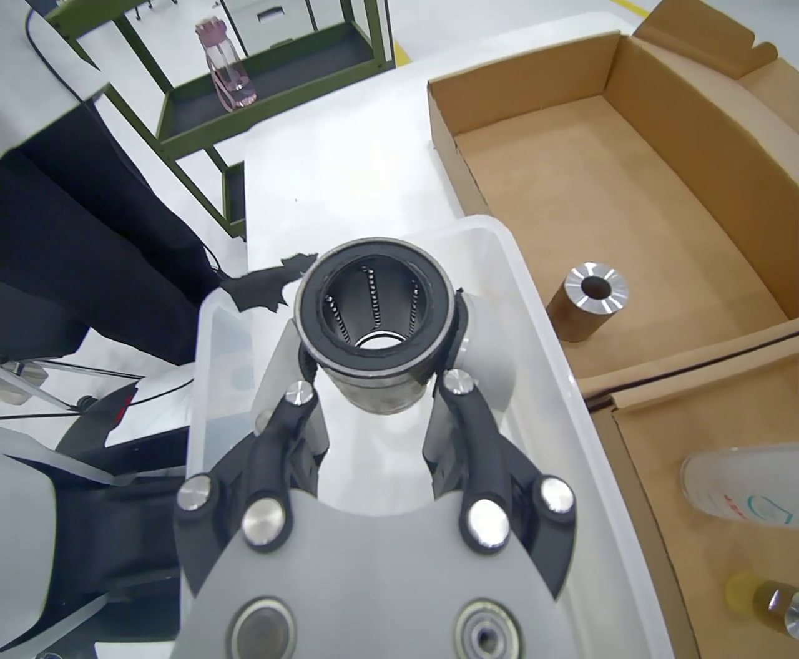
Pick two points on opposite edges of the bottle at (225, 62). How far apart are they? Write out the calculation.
Real size ≈ 8.8 cm
Opposite edges: (209, 69), (238, 57)
Size in the image = √((238 - 209)² + (69 - 57)²) = 31 px
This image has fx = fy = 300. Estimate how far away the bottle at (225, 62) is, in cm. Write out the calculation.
Depth = focal length · real size / size in the image = 300 · 8.8 / 31 = 85.2 cm
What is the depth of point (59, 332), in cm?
51.0
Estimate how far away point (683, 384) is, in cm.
14.0
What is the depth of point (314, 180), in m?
0.37
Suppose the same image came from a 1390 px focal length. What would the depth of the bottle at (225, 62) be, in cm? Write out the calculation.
Depth = focal length · real size / size in the image = 1390 · 8.8 / 31 = 394.6 cm
